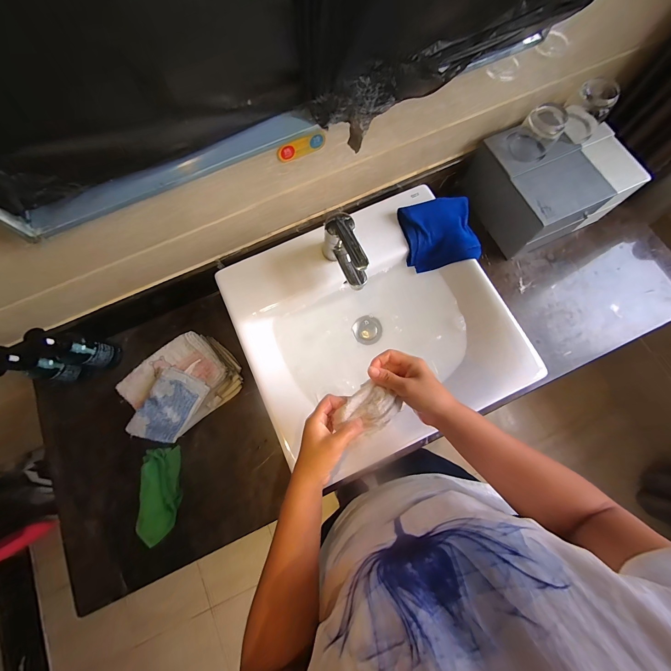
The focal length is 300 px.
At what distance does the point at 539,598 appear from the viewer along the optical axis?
7.59 inches

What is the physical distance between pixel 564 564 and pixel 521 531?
3.2 centimetres

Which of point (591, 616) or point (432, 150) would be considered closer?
point (591, 616)

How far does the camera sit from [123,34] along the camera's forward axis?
0.914ft

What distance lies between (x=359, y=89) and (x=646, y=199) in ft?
3.04

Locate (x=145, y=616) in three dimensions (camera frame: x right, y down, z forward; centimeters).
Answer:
(-73.5, 108.5, 114.5)

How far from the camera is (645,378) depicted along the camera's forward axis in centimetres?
112.0

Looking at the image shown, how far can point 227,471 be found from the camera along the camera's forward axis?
60.1 cm

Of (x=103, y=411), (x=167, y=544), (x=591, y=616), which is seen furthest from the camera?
(x=103, y=411)

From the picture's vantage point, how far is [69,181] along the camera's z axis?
0.34m

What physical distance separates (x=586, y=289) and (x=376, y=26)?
67.2 centimetres

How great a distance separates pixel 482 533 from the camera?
24.4cm

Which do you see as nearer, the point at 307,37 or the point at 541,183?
the point at 307,37

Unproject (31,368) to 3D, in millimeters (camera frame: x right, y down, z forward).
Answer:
(-564, 62, 548)

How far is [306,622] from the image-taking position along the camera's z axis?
32.3cm

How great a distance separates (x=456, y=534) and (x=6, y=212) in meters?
0.58

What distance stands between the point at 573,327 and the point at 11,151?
3.053ft

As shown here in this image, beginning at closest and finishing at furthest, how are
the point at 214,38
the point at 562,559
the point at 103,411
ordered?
the point at 562,559 → the point at 214,38 → the point at 103,411

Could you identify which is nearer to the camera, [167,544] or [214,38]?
[214,38]

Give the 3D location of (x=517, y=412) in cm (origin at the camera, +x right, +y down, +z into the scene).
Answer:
(79.7, 33.9, 129.6)

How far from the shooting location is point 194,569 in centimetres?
113.7

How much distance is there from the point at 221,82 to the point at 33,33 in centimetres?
15.4

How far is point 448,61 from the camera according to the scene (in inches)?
15.35
